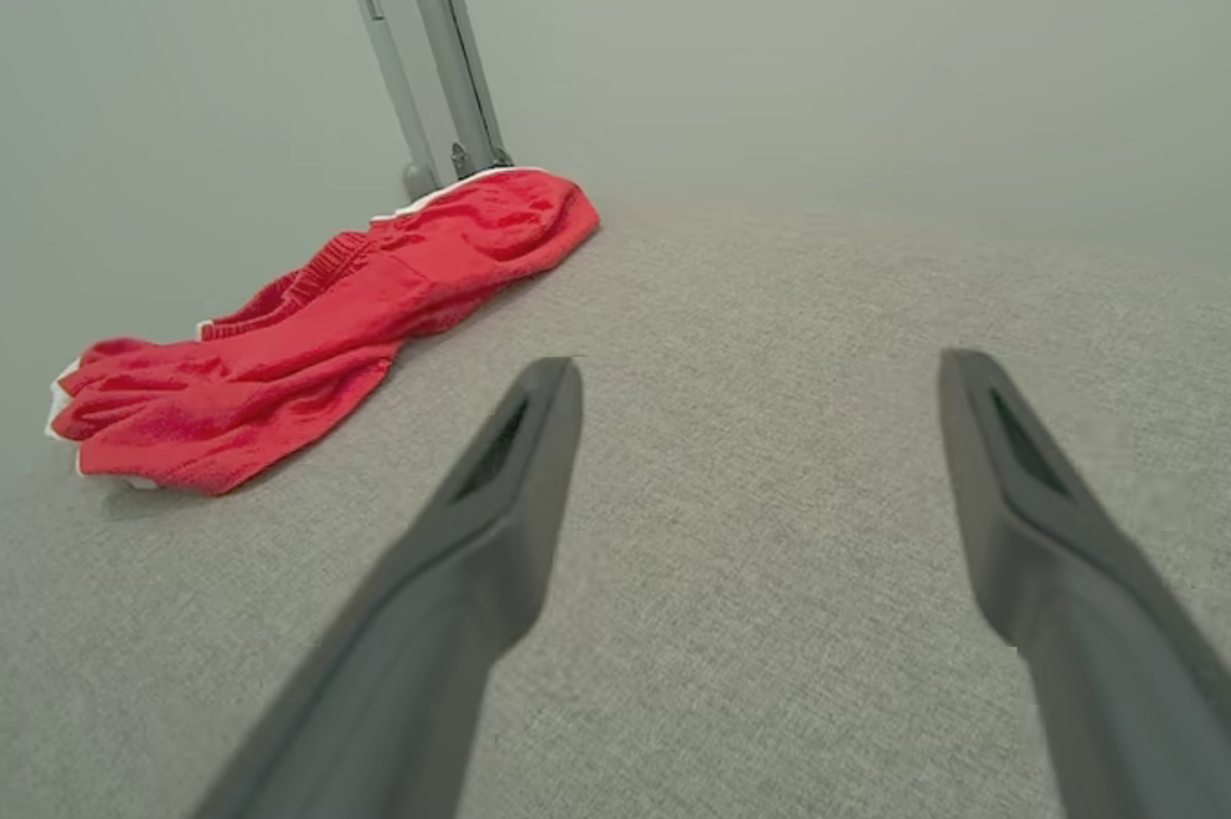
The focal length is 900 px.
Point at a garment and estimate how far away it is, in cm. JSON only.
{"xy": [191, 410], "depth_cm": 38.9}
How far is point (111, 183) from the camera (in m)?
0.893
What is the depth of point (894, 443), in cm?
32.3
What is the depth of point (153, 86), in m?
0.907
